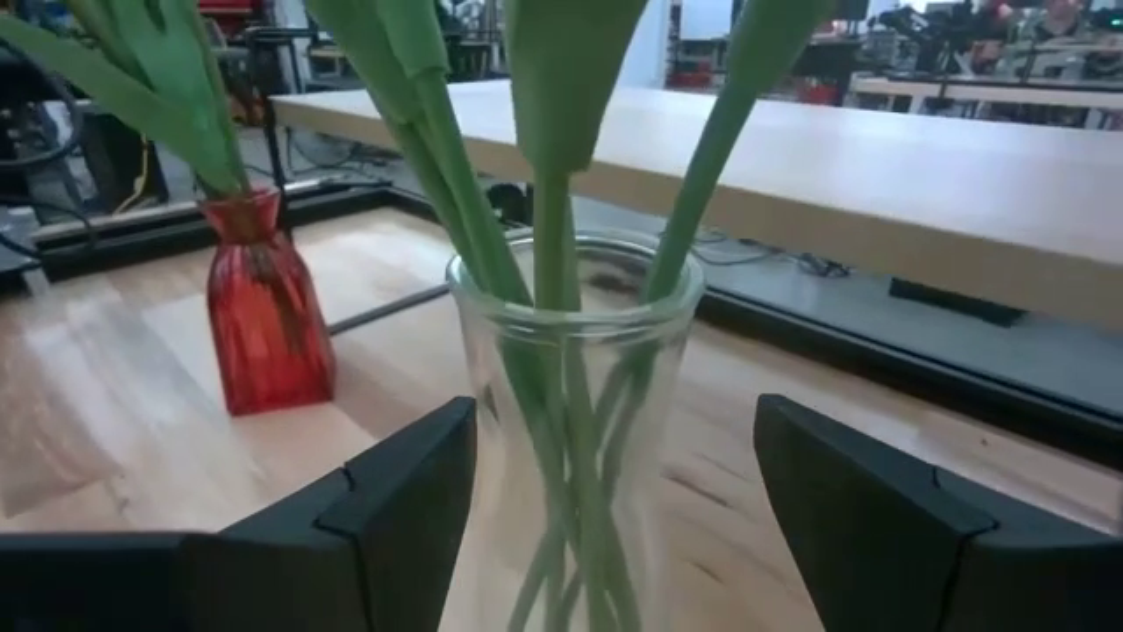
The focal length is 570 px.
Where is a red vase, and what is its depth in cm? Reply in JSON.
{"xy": [274, 351], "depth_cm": 29.1}
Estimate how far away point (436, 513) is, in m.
0.081
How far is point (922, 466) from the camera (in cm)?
7.5
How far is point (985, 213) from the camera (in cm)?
12.3
